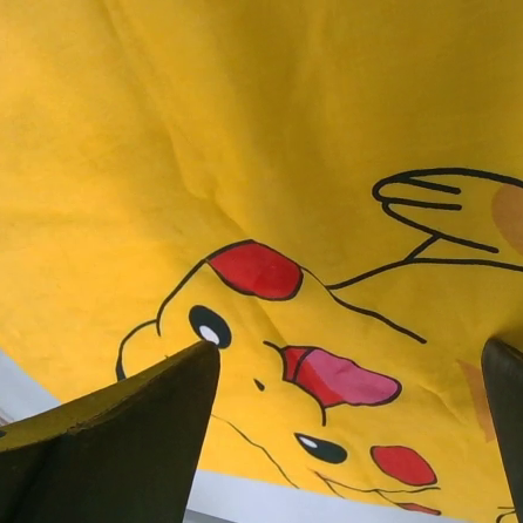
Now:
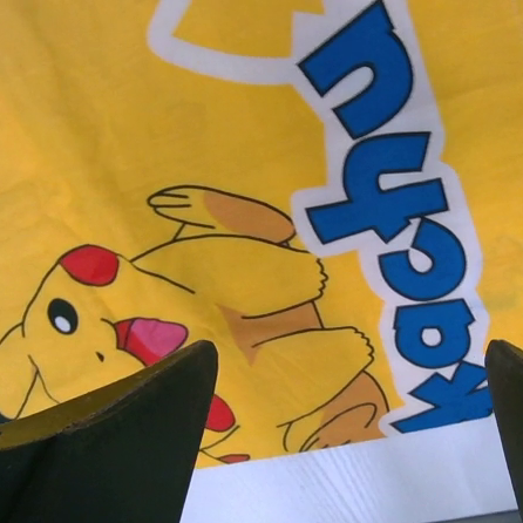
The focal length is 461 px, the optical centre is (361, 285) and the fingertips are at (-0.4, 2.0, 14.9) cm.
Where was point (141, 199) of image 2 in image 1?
[362, 187]
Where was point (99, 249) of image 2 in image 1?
[269, 250]
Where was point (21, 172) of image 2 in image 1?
[146, 116]
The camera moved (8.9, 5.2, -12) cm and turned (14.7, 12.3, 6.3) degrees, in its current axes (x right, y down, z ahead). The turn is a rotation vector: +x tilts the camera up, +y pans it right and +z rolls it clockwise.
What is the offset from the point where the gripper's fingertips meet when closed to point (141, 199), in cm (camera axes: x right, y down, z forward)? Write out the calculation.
In image 1: (362, 187)
Lens distortion: small
Without the rotation = (362, 187) rotated by (-14.7, -12.3, -6.3) degrees = (258, 312)
Parallax in x = 258 - 141 = 117 px
Pixels from centre = 258 - 361 = -103 px
Depth = (focal length · move right - pixels from centre · move ahead) / parallax = (461 · 8.9 - (-103) · (-12)) / 117 = (4102.9 - 1236) / 117 = 2866.9 / 117 = 24.5 cm
Right of the camera = (x - centre x) · depth / focal length = (141 - 361) · 24.5 / 461 = -11.7 cm
Down from the camera = (y - centre y) · depth / focal length = (199 - 285) · 24.5 / 461 = -4.6 cm
From the fingertips = (right, down, depth) - fingertips = (-11.7, -4.6, 24.5) - (-0.4, 2.0, 14.9) = (-11.3, -6.6, 9.6) cm
If I closed now, would that point be between the fingertips? no
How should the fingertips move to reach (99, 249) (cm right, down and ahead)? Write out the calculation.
In image 1: (269, 250)
Lens distortion: small
Without the rotation = (269, 250) rotated by (-14.7, -12.3, -6.3) degrees = (160, 388)
Parallax in y = 388 - 249 = 139 px
Pixels from centre = 388 - 285 = 103 px
Depth = (focal length · move down - pixels from centre · move ahead) / parallax = (461 · 5.2 - 103 · (-12)) / 139 = (2397.2 - (-1236)) / 139 = 3633.2 / 139 = 26.1 cm
Right of the camera ≈ -15.0 cm
Down from the camera ≈ -2.1 cm
From the fingertips = (right, down, depth) - fingertips = (-15.0, -2.1, 26.1) - (-0.4, 2.0, 14.9) = (-14.6, -4.1, 11.2) cm
If I closed now, would that point be between the fingertips? no
